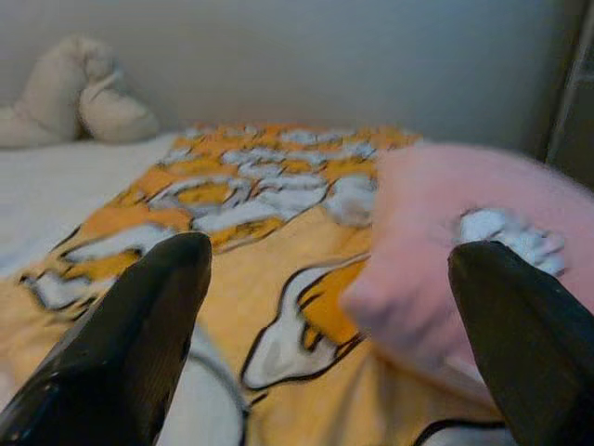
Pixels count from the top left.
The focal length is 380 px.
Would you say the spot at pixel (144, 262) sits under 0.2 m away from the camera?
yes

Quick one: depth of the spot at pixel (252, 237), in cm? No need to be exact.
Maybe 52 cm.

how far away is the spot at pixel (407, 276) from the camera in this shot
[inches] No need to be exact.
9 in, roughly.

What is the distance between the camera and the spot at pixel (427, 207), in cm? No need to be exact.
Maybe 30 cm.

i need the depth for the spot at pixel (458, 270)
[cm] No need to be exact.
It's 10 cm away.

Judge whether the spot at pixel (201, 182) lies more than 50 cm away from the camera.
yes

